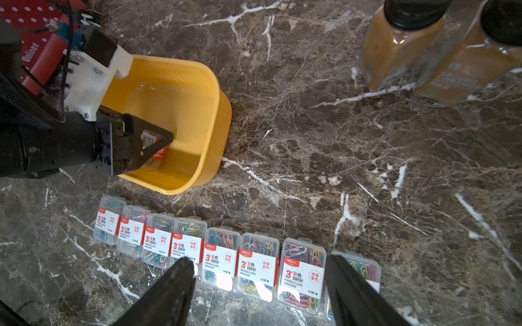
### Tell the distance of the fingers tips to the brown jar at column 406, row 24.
around 0.194m

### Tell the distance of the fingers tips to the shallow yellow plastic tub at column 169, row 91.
around 0.324m

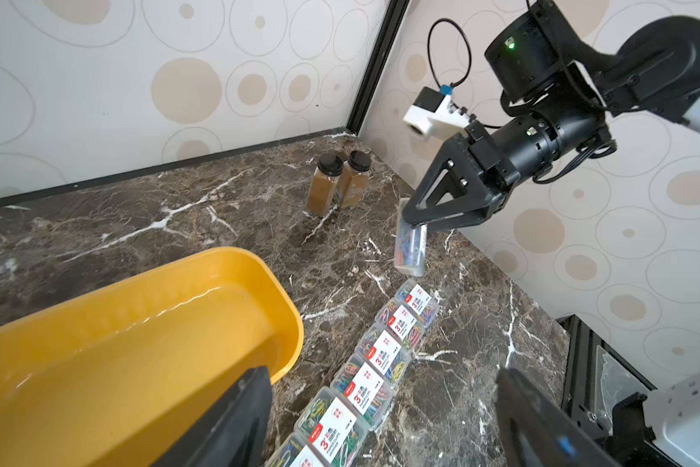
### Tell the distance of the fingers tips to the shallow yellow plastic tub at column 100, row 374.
around 0.341m

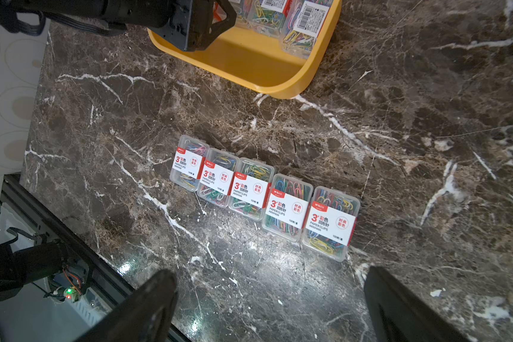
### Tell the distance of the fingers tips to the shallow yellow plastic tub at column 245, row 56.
around 0.278m

